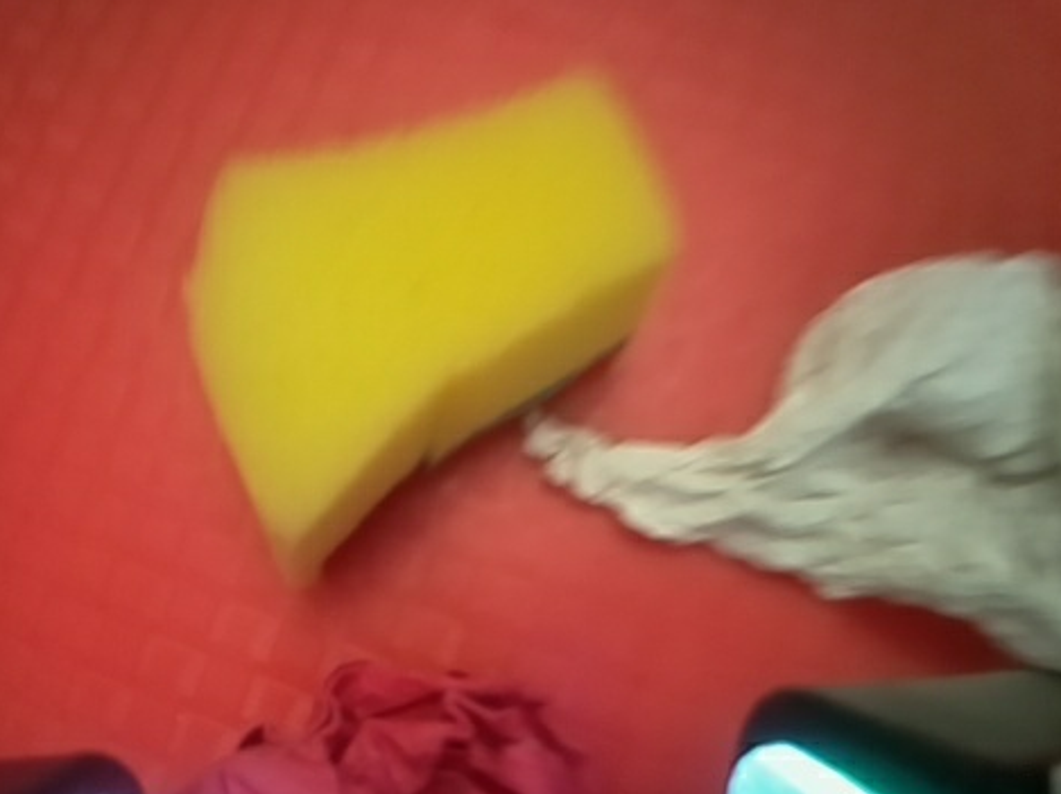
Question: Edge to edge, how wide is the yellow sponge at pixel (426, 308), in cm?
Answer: 3.7 cm wide.

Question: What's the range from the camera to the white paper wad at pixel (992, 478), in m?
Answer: Estimated at 0.094 m.

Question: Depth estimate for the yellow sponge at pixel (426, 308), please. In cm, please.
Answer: Around 7.7 cm.

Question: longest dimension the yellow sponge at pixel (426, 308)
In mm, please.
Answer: I'd say 55 mm.

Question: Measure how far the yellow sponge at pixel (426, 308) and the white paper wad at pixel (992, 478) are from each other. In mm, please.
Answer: I'd say 77 mm.

